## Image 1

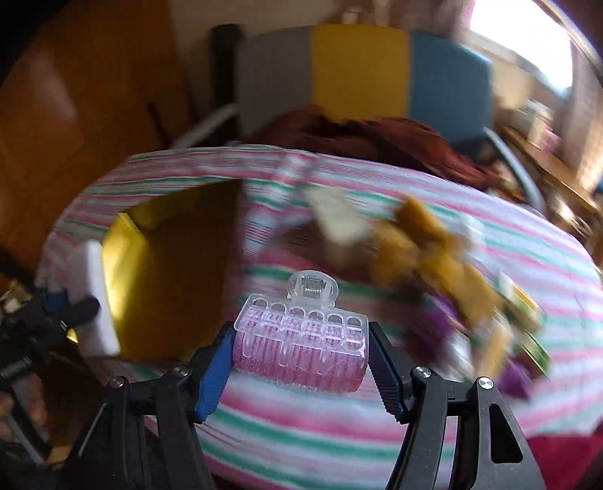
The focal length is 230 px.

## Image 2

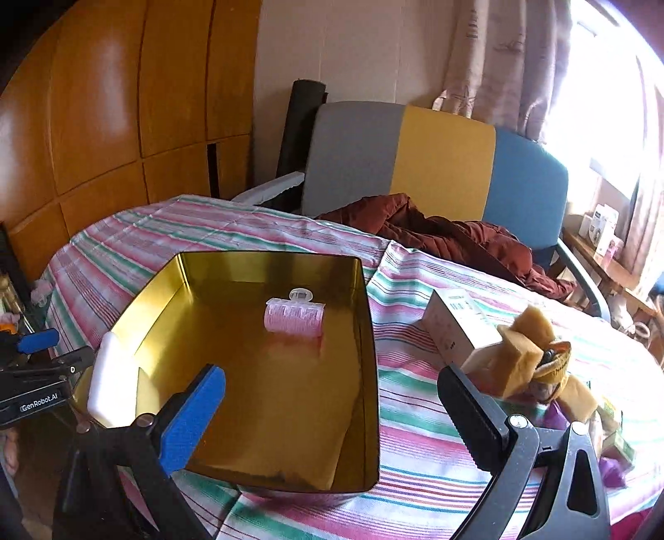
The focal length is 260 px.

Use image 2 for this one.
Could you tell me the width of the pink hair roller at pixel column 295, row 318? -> My estimate is 64 millimeters.
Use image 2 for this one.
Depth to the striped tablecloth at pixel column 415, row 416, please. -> It's roughly 214 millimeters from the lens.
